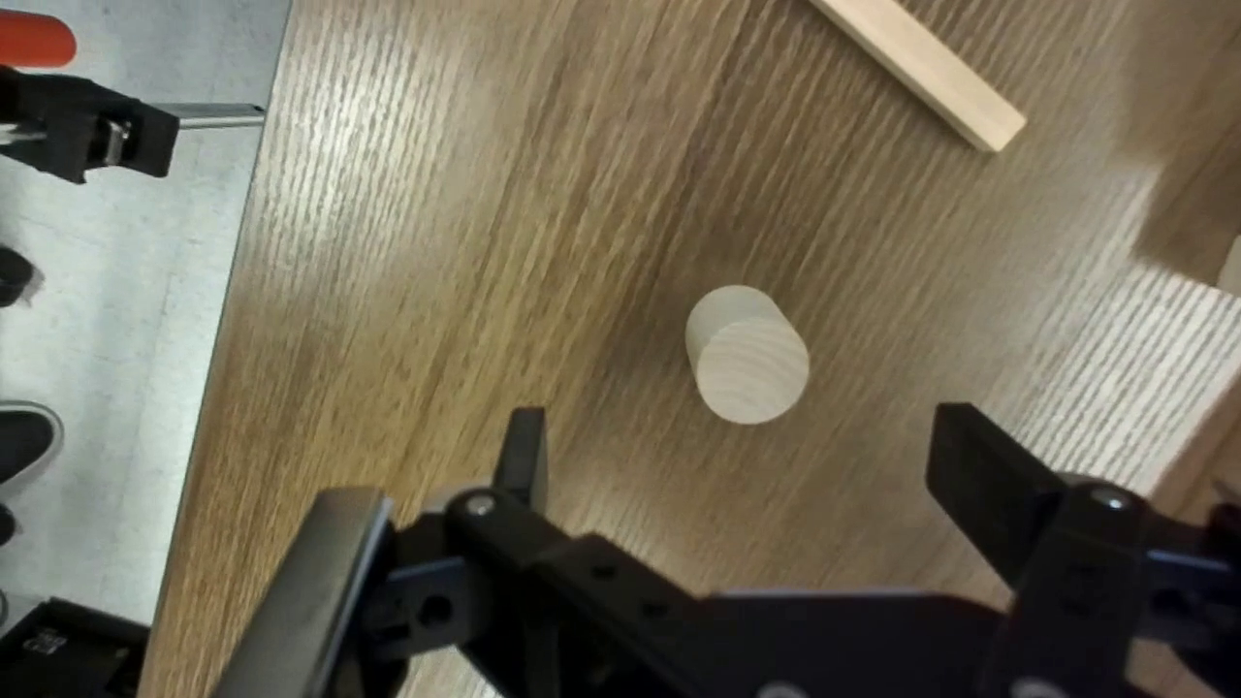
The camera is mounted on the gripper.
For this image, determine the depth of the cylindrical block at pixel x=743, y=340. Tell me briefly.
Somewhere near 18.5 cm.

Judging by the image, how wide do you think the cylindrical block at pixel x=743, y=340 is? Tell me briefly.
Around 2.9 cm, I'd say.

The cylindrical block at pixel x=743, y=340, length end to end? Tell me briefly.
Approximately 4.1 cm.

